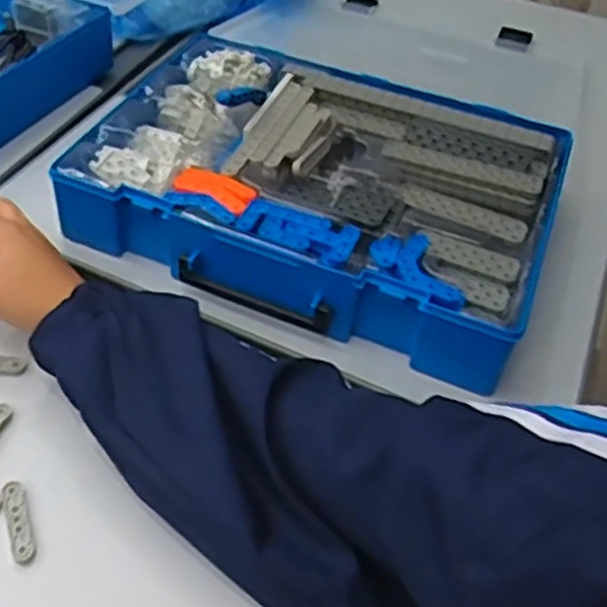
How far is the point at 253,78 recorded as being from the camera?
2.226 ft

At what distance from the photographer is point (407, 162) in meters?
0.609

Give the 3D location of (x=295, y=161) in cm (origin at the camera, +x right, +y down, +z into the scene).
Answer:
(-0.6, -11.1, 58.8)

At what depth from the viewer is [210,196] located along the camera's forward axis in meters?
0.557

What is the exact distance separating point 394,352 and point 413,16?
0.541 m

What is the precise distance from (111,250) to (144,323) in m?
0.146

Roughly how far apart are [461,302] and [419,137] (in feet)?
0.609

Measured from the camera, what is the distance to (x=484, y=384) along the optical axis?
0.524 metres

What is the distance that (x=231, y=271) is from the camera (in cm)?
54.5

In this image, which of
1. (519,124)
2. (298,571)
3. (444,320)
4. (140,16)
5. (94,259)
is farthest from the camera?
(140,16)

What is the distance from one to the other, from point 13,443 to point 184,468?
0.122 m

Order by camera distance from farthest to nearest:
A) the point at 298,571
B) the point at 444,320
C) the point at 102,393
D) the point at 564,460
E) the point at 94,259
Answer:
the point at 94,259, the point at 444,320, the point at 102,393, the point at 298,571, the point at 564,460

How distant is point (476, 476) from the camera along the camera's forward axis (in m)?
0.361

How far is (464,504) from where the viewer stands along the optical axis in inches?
14.07

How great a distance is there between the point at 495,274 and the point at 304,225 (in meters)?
0.138

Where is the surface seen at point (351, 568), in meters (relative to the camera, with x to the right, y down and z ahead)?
(0.024, 0.135, 0.408)

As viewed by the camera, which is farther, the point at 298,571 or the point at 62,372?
the point at 62,372

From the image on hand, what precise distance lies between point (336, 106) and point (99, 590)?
17.06 inches

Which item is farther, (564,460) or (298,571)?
(298,571)

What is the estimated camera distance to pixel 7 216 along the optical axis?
524 millimetres

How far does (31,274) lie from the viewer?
0.486 metres

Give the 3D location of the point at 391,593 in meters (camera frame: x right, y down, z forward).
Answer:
(0.043, 0.146, 0.405)

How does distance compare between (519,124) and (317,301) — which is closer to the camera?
(317,301)
